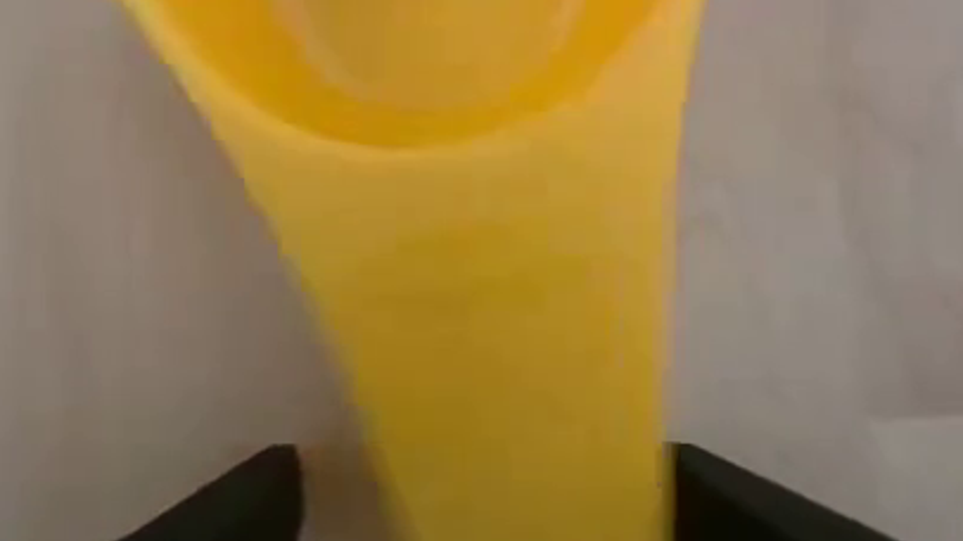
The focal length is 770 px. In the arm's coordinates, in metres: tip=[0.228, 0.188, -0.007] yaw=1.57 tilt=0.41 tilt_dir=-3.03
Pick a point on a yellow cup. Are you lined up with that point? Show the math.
Yellow cup: at (430, 58)
Spot straight below the gripper: (475, 473)
Offset right in the picture ≈ -0.007 m
Offset up in the picture ≈ 0.056 m
Picture right, in the arm's axes = (cos(yaw), sin(yaw)) = (cos(1.57), sin(1.57)) = (0.001, 1.000)
Picture up, in the arm's axes = (-sin(yaw), cos(yaw)) = (-1.000, 0.001)
Move = offset right × picture right + offset up × picture up = -0.007 × (0.001, 1.000) + 0.056 × (-1.000, 0.001) = (-0.056, -0.007) m
New position = tip + move = (0.228, 0.188) + (-0.056, -0.007) = (0.172, 0.181) m
Distance to move = √((-0.056)² + (-0.007)²) = 0.056 m
Lined up (within 0.02 m)? 0.056 ≥ 0.02, so no
